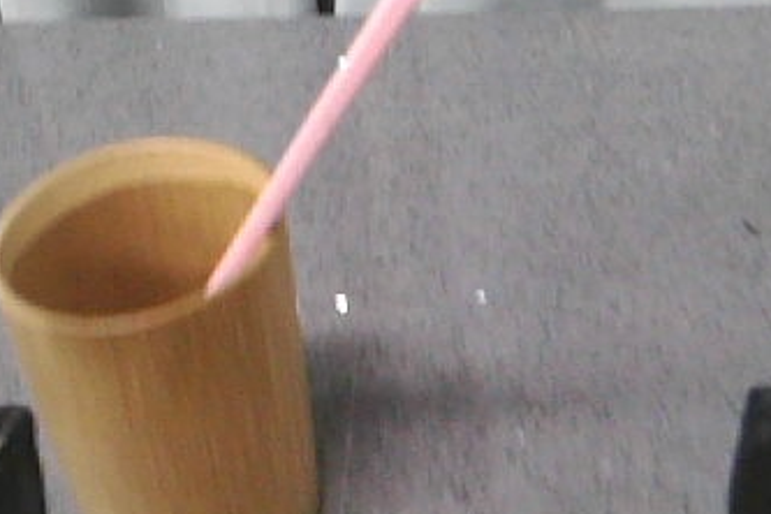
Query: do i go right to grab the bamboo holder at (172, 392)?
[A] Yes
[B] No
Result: B
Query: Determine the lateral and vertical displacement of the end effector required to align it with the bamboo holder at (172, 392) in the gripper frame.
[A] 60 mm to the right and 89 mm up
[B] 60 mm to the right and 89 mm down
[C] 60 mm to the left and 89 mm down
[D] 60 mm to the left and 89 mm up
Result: C
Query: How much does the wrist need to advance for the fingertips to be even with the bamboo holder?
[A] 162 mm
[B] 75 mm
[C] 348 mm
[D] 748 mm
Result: A
